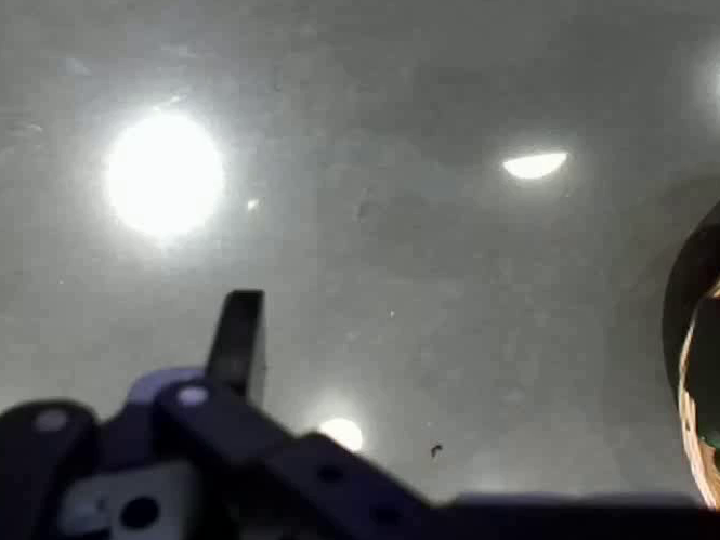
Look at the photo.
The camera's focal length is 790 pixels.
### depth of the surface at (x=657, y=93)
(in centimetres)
Looks like 41.8 centimetres.

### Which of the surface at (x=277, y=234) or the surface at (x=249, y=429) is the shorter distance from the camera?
The surface at (x=249, y=429), I think.

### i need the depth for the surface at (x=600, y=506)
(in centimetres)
It's about 9.9 centimetres away.

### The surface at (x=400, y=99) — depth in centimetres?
That's 40.2 centimetres.

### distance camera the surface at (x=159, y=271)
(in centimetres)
Somewhere near 42.2 centimetres.

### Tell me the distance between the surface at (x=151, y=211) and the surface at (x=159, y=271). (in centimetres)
Somewhere around 3.4 centimetres.

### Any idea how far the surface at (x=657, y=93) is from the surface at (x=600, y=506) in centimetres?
~36.4 centimetres

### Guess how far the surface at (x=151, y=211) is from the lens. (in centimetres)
Approximately 40.9 centimetres.

